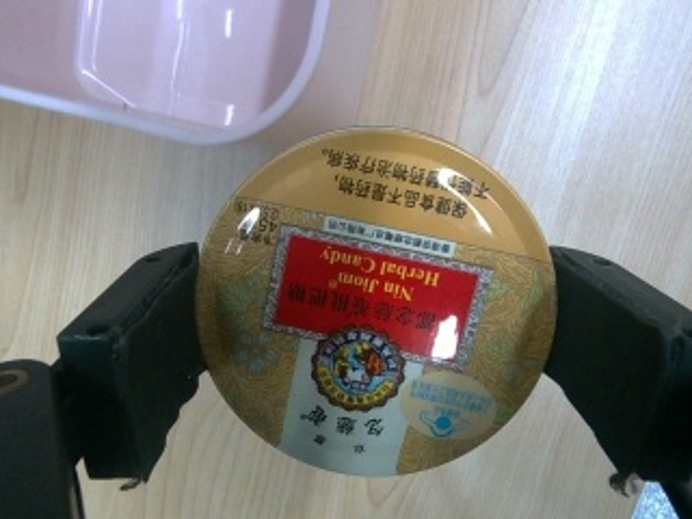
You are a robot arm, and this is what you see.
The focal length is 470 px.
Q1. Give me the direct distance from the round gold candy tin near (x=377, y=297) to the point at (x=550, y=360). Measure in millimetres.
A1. 38 millimetres.

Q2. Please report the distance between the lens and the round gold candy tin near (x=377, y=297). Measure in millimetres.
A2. 86 millimetres.

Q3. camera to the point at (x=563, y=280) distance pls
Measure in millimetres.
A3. 89 millimetres.

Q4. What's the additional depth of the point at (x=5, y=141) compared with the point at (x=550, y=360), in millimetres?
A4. 149 millimetres.

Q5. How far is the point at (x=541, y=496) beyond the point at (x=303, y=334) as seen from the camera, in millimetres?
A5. 154 millimetres.

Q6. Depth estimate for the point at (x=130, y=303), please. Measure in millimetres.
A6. 72 millimetres.

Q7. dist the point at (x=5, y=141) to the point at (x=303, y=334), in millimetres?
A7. 247 millimetres.

